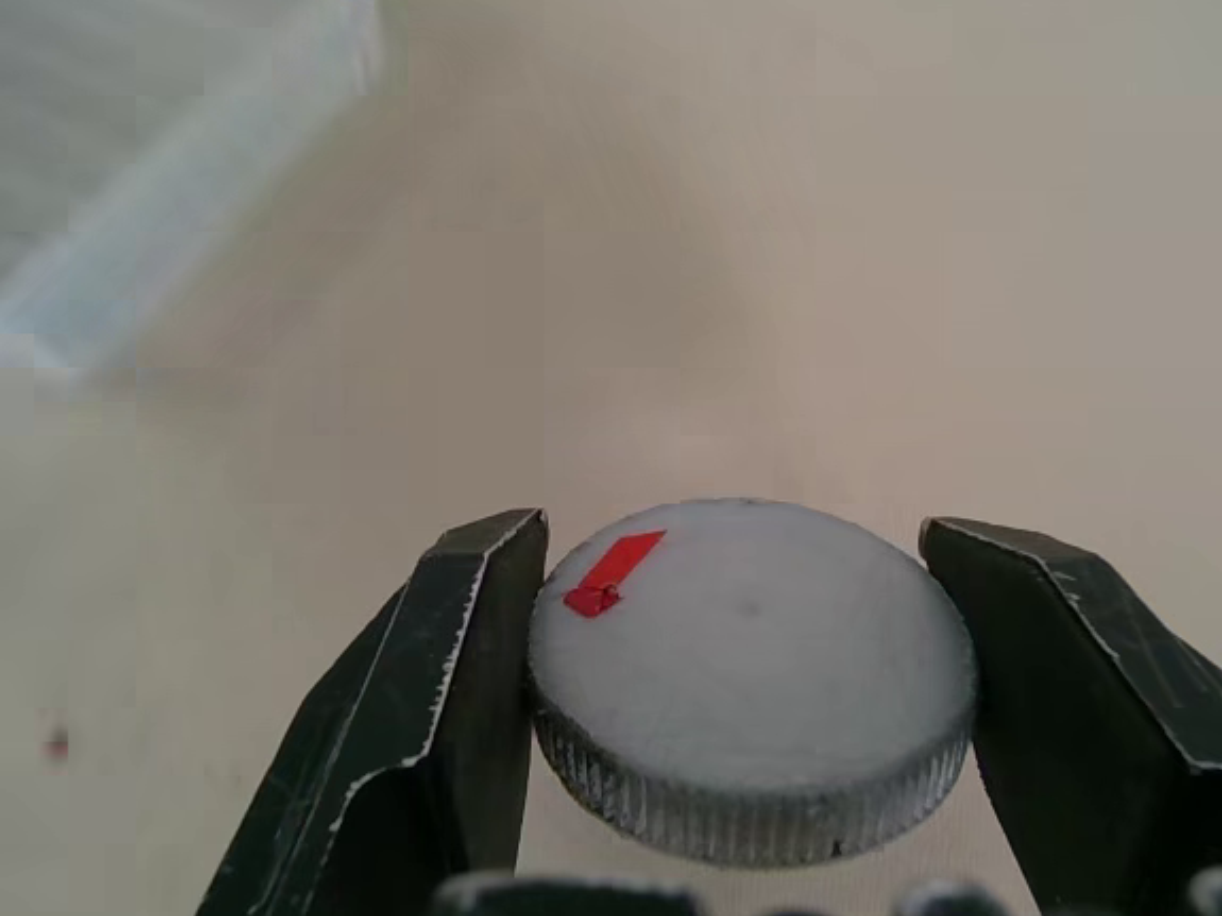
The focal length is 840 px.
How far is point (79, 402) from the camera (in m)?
0.141
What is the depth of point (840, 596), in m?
0.087
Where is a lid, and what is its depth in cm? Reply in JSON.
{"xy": [749, 672], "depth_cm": 7.8}
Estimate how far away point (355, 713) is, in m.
0.062
